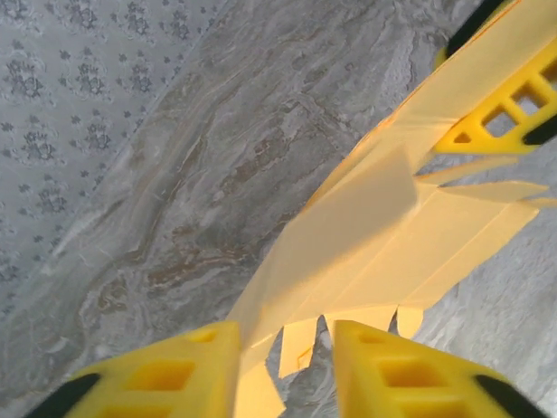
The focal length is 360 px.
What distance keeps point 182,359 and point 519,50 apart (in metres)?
0.14

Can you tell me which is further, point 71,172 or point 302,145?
point 71,172

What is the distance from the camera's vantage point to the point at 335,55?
532mm

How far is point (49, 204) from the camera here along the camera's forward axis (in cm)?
51.9

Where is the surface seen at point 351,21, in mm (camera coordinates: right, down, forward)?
(114, -294, 549)

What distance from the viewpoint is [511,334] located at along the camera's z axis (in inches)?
13.81

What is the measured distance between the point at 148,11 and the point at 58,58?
158 mm

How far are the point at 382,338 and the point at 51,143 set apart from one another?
54.2 centimetres

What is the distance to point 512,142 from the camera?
0.420 feet

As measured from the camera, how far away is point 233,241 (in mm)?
463

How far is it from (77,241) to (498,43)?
0.56m

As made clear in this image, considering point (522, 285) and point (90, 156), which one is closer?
point (522, 285)

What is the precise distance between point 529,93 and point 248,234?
36.9 centimetres

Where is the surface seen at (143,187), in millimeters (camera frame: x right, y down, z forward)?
(-203, -32, 532)

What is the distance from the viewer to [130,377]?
0.06 meters

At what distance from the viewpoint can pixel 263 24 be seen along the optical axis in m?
0.59

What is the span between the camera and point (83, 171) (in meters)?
0.55

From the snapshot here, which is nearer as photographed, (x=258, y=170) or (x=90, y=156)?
(x=258, y=170)

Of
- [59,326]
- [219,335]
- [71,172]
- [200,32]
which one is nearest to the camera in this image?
[219,335]

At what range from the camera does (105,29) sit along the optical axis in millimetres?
489

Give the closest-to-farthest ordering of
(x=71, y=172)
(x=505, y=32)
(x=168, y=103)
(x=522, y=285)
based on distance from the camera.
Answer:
(x=505, y=32) → (x=522, y=285) → (x=71, y=172) → (x=168, y=103)

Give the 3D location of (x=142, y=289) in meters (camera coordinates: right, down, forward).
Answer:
(-0.181, 0.106, 0.471)

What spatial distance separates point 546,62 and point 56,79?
52.7 cm
